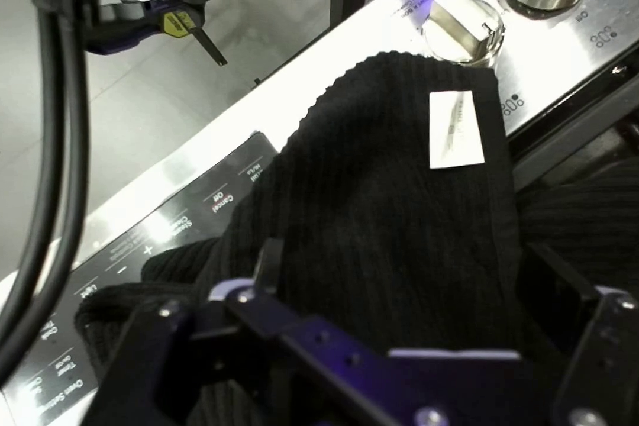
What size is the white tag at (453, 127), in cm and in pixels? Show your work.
Actual span ≈ 4.0 cm
Edge pixels: (450, 91), (457, 166)
Span in the image = √((457 - 450)² + (166 - 91)²) = 75 px
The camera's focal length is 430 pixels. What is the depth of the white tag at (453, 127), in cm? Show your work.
Depth = focal length × actual span / span in the image = 430 × 4.0 / 75 = 22.9 cm
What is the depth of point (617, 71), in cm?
26.0
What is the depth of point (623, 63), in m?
0.260
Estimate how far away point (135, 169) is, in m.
1.194
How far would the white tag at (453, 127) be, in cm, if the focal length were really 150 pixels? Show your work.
Depth = focal length × actual span / span in the image = 150 × 4.0 / 75 = 8.0 cm
